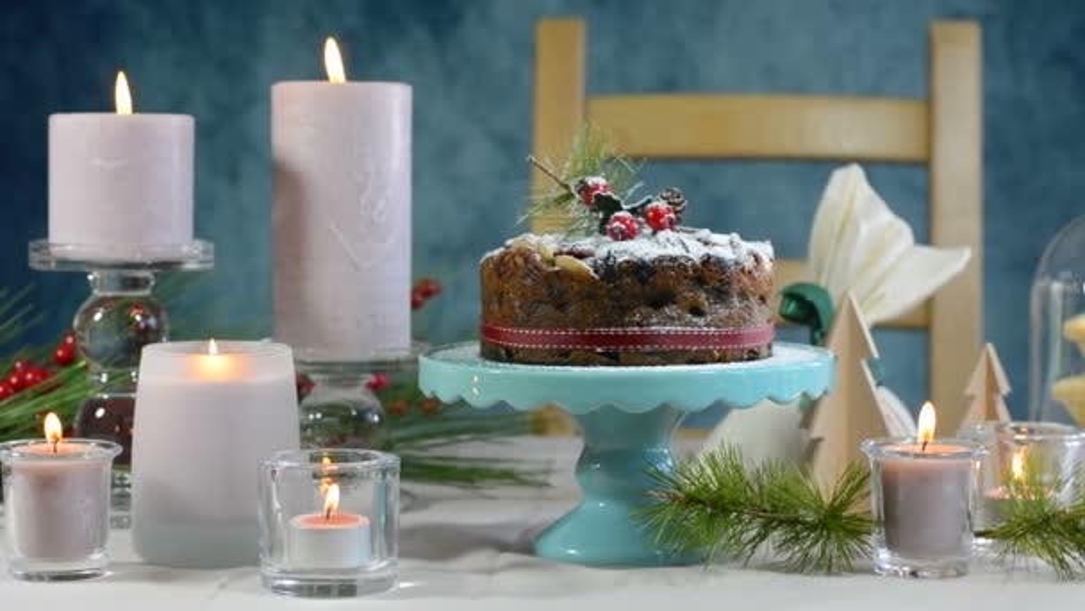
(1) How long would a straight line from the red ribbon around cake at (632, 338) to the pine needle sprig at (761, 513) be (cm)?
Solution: About 11 cm.
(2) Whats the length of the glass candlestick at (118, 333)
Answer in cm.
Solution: About 16 cm.
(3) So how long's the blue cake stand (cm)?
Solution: About 21 cm.
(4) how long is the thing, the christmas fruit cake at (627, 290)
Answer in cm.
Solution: About 15 cm.
